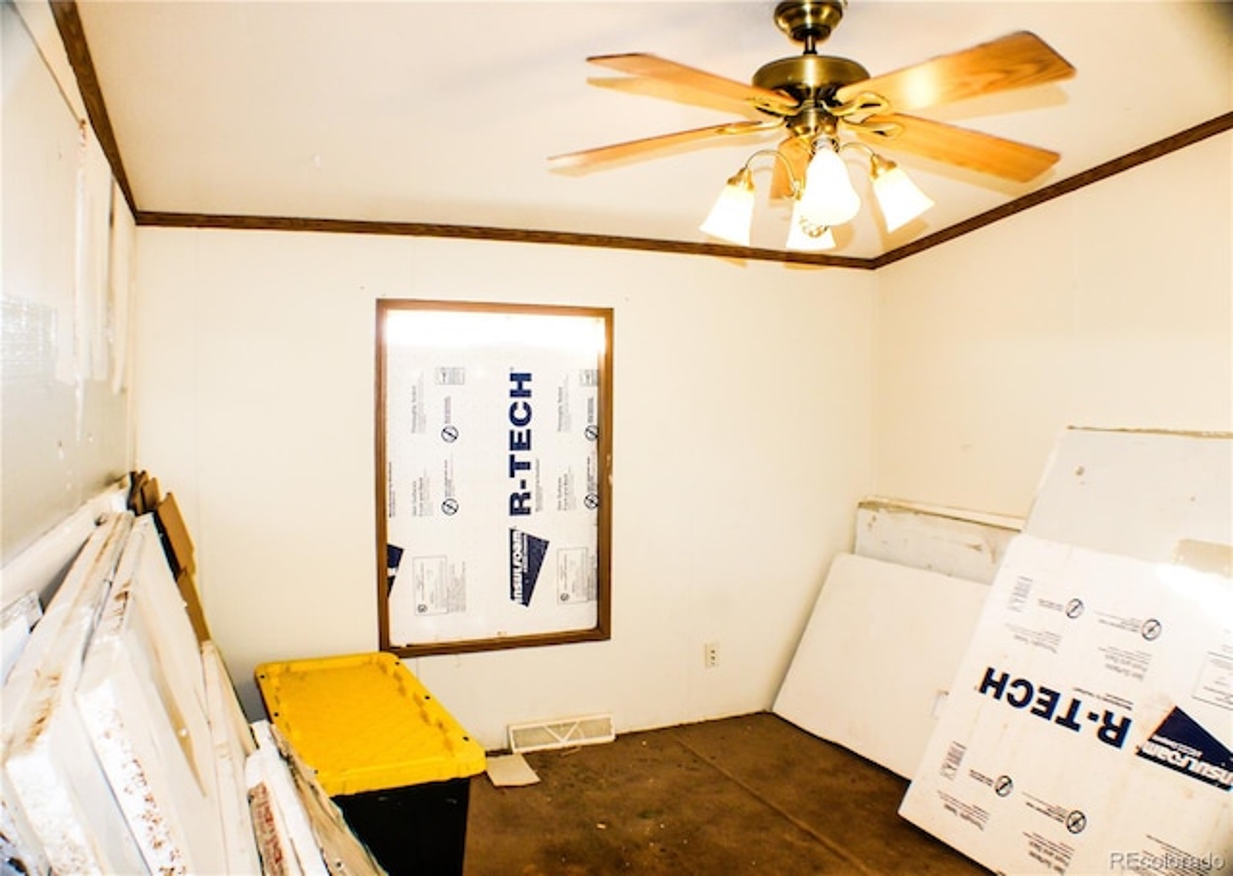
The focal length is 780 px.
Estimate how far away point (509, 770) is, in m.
3.195
